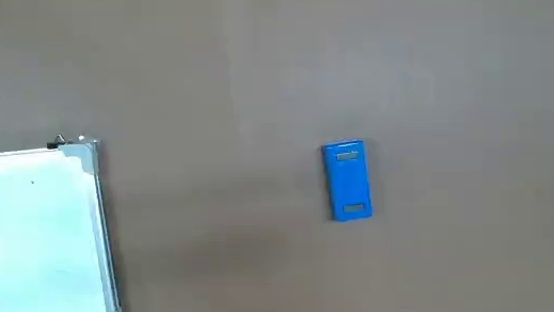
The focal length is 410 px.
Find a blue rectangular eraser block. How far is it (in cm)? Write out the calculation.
Pixel: (345, 156)
Edges: (342, 142), (353, 219)
Size in the image = sqrt((353 - 342)**2 + (219 - 142)**2) = 78 px
Actual size ~ 10.9 cm
Distance from the camera = focal length * actual size / size in the image = 410 * 10.9 / 78 = 57.3 cm
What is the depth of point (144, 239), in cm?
60.7
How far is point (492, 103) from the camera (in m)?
0.588
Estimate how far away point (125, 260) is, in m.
0.610
